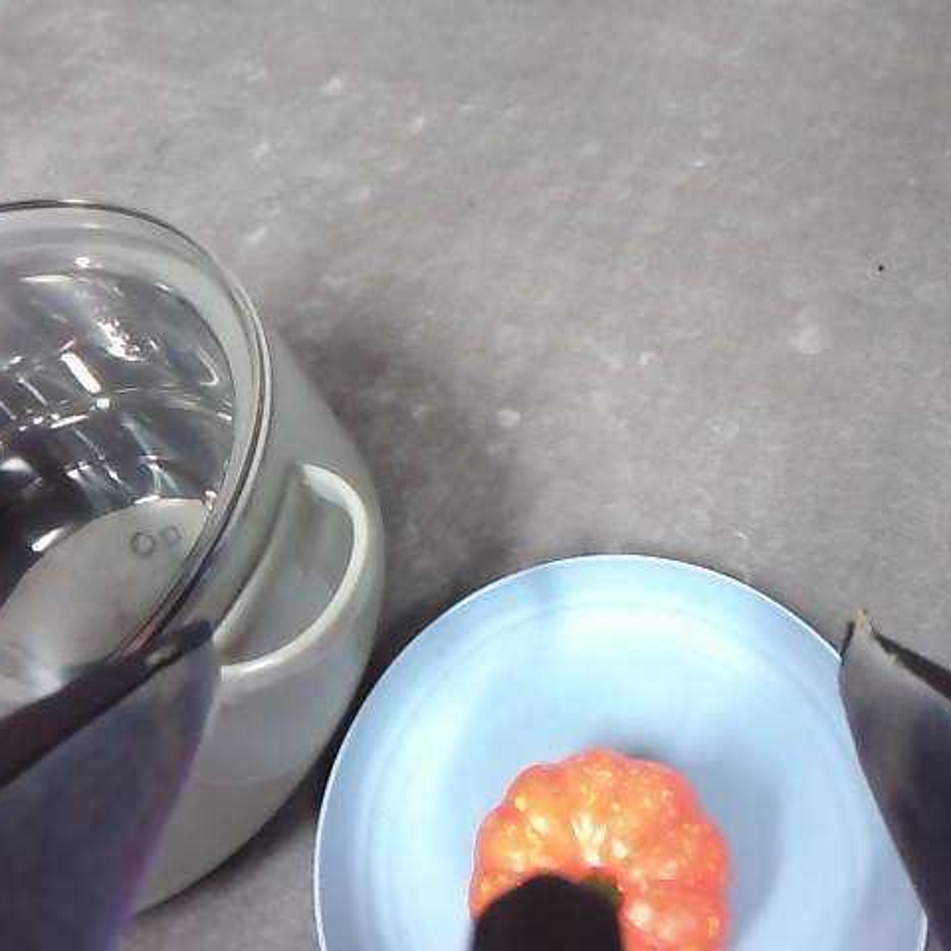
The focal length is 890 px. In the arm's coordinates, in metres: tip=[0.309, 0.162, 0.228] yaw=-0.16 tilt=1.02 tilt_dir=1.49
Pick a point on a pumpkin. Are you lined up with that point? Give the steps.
Pumpkin: at (607, 841)
Going straight down, the gripper lands at: (597, 884)
Error right in the picture ≈ 0.003 m
Error up in the picture ≈ 0.012 m
Picture right, in the arm's axes = (cos(yaw), sin(yaw)) = (cos(-0.16), sin(-0.16)) = (0.987, -0.159)
Picture up, in the arm's axes = (-sin(yaw), cos(yaw)) = (0.159, 0.987)
Move = error right × picture right + error up × picture up = 0.003 × (0.987, -0.159) + 0.012 × (0.159, 0.987) = (0.005, 0.011) m
Target = tip + move = (0.309, 0.162) + (0.005, 0.011) = (0.314, 0.173) m
Length of the move = √(0.005² + 0.011²) = 0.012 m
Lined up (within 0.02 m)? 0.012 < 0.02, so yes
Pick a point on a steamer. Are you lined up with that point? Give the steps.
Steamer: at (290, 652)
Going straight down, the gripper lands at: (597, 884)
Error right in the picture ≈ -0.077 m
Error up in the picture ≈ 0.046 m
Picture right, in the arm's axes = (cos(yaw), sin(yaw)) = (cos(-0.16), sin(-0.16)) = (0.987, -0.159)
Picture up, in the arm's axes = (-sin(yaw), cos(yaw)) = (0.159, 0.987)
Move = error right × picture right + error up × picture up = -0.077 × (0.987, -0.159) + 0.046 × (0.159, 0.987) = (-0.069, 0.058) m
Target = tip + move = (0.309, 0.162) + (-0.069, 0.058) = (0.240, 0.220) m
Length of the move = √((-0.069)² + 0.058²) = 0.090 m
Lined up (within 0.02 m)? 0.090 ≥ 0.02, so no
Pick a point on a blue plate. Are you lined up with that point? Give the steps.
Blue plate: at (579, 652)
Going straight down, the gripper lands at: (597, 884)
Error right in the picture ≈ -0.006 m
Error up in the picture ≈ 0.094 m
Picture right, in the arm's axes = (cos(yaw), sin(yaw)) = (cos(-0.16), sin(-0.16)) = (0.987, -0.159)
Picture up, in the arm's axes = (-sin(yaw), cos(yaw)) = (0.159, 0.987)
Move = error right × picture right + error up × picture up = -0.006 × (0.987, -0.159) + 0.094 × (0.159, 0.987) = (0.009, 0.094) m
Target = tip + move = (0.309, 0.162) + (0.009, 0.094) = (0.318, 0.256) m
Length of the move = √(0.009² + 0.094²) = 0.094 m
Lined up (within 0.02 m)? 0.094 ≥ 0.02, so no
